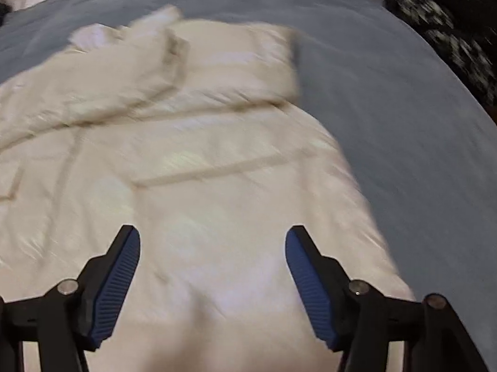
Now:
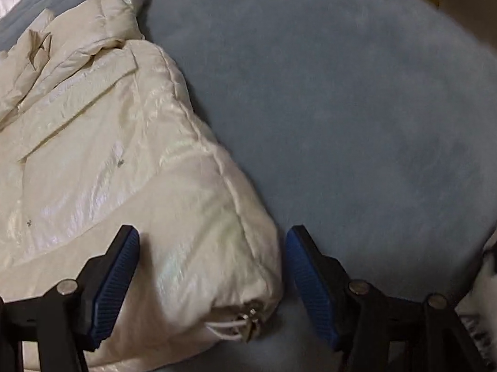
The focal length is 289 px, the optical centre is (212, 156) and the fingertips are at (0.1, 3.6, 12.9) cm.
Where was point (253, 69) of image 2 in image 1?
[406, 195]
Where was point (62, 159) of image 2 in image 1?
[207, 215]
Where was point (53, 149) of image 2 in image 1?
[191, 195]
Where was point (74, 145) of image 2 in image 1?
[226, 206]
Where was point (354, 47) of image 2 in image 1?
[476, 204]
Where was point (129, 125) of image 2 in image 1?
[308, 220]
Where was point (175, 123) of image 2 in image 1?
[374, 248]
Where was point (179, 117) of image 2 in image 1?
[379, 245]
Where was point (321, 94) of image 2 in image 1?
[453, 244]
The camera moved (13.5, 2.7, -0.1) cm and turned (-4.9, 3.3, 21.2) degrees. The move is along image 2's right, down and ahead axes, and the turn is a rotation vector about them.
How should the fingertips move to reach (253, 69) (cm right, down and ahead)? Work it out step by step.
In image 1: (406, 195)
Lens distortion: too large to triangulate
Estimated depth ~ 24.1 cm
Right of the camera ~ 3.5 cm
Down from the camera ~ -7.6 cm
Offset = (right, down, depth) - fingertips = (3.5, -7.6, 24.1) - (0.1, 3.6, 12.9) = (3.4, -11.2, 11.2) cm
Would closing now pinch that exact spot? no
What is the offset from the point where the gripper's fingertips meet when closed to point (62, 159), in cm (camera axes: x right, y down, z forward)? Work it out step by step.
In image 1: (207, 215)
Lens distortion: too large to triangulate
Estimated depth ~ 23.5 cm
Right of the camera ~ -13.6 cm
Down from the camera ~ 0.2 cm
Offset = (right, down, depth) - fingertips = (-13.6, 0.2, 23.5) - (0.1, 3.6, 12.9) = (-13.7, -3.4, 10.6) cm
Would closing now pinch that exact spot? no
